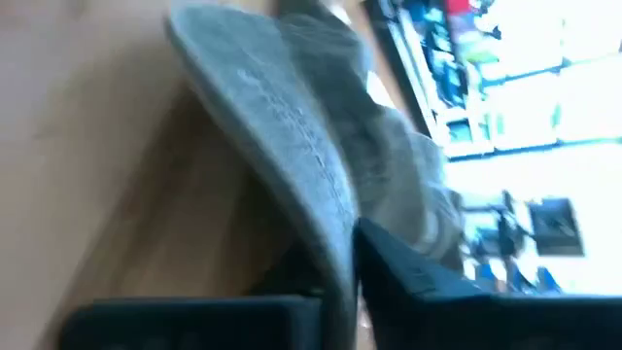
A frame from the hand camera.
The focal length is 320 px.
From the camera, how far is the surface at (x=12, y=31)?
6.6 cm
Pick the nearer of the surface at (x=348, y=152) and the surface at (x=316, y=216).
the surface at (x=316, y=216)
Is the surface at (x=33, y=108) set back farther from the camera than the surface at (x=201, y=273)? Write 1 for yes and 0 for no.
0
nearer the camera? the surface at (x=69, y=210) or the surface at (x=162, y=115)
the surface at (x=69, y=210)
